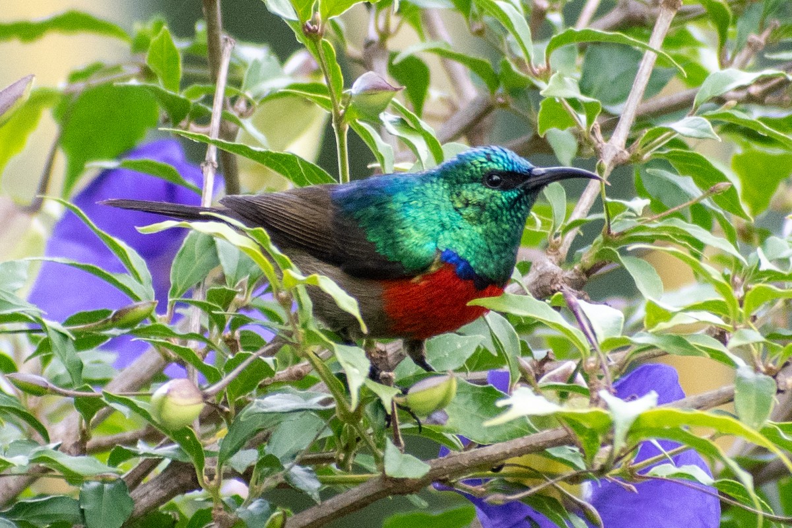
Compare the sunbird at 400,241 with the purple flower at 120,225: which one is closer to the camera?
sunbird
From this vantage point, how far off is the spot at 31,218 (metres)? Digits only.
0.359
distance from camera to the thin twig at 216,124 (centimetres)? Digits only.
32.7
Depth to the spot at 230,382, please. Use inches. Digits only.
11.4
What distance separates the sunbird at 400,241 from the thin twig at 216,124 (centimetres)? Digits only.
4.9
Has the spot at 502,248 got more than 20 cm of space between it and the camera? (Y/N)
Y.
